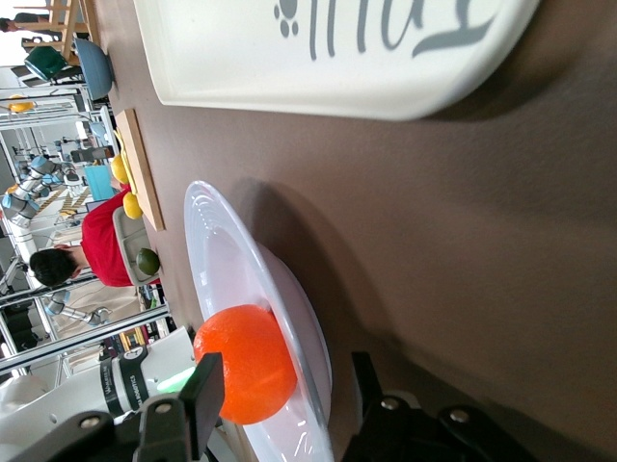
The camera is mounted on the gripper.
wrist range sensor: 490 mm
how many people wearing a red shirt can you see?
there's one person in a red shirt.

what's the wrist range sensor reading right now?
the wrist range sensor reads 490 mm.

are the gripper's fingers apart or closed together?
the fingers are apart, so the gripper is open.

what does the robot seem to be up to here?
it looks like it's picking up or placing an orange at a white dish.

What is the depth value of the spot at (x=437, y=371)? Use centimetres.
12.8

